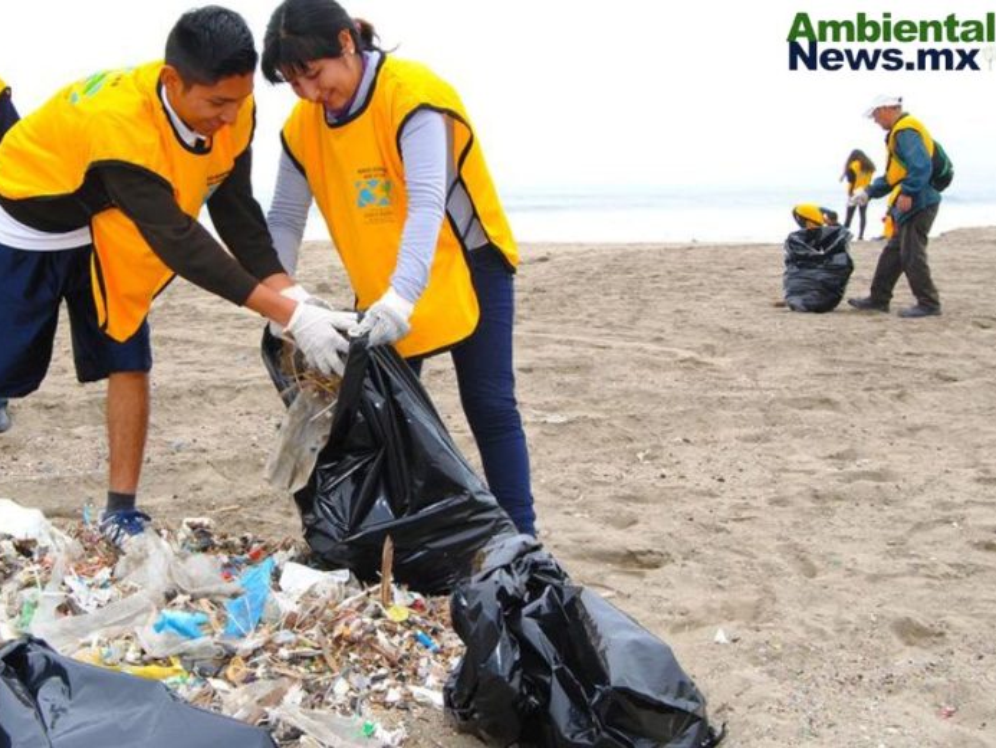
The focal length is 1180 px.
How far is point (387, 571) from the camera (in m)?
2.889
